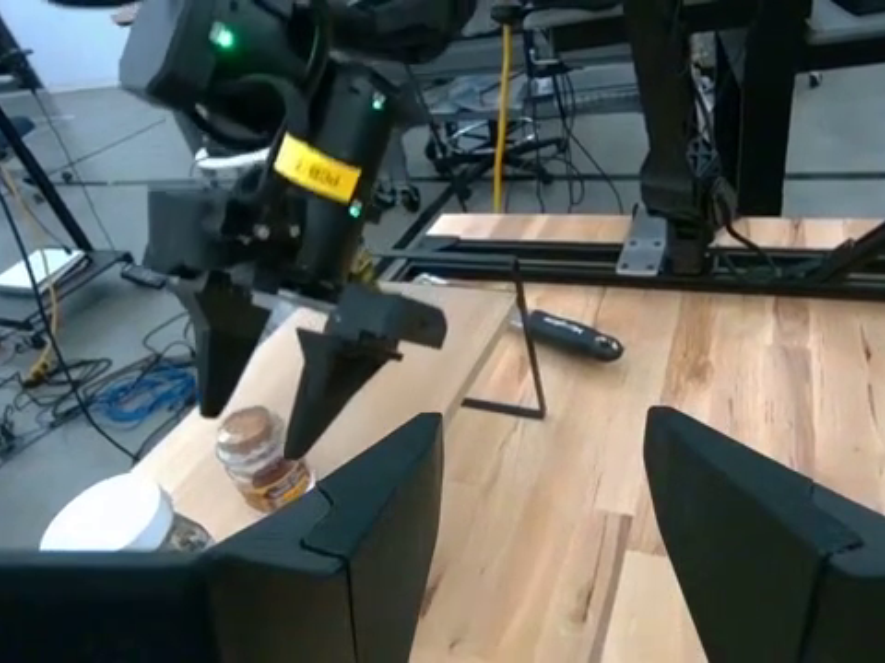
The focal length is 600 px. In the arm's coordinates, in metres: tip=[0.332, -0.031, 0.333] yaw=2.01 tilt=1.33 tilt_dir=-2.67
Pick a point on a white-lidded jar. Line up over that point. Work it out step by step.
White-lidded jar: at (118, 518)
Where the gripper would land: below the image
Error right in the image ~ -0.171 m
Error up in the image ~ 0.071 m
Image right, in the arm's axes = (cos(yaw), sin(yaw)) = (cos(2.01), sin(2.01)) = (-0.425, 0.905)
Image up, in the arm's axes = (-sin(yaw), cos(yaw)) = (-0.905, -0.425)
Move = error right * image right + error up * image up = -0.171 * (-0.425, 0.905) + 0.071 * (-0.905, -0.425) = (0.008, -0.185) m
Target = tip + move = (0.332, -0.031) + (0.008, -0.185) = (0.340, -0.216) m
Distance to move = sqrt(0.008**2 + (-0.185)**2) = 0.185 m
Lined up before the move (within 0.02 m)? 0.185 >= 0.02, so no
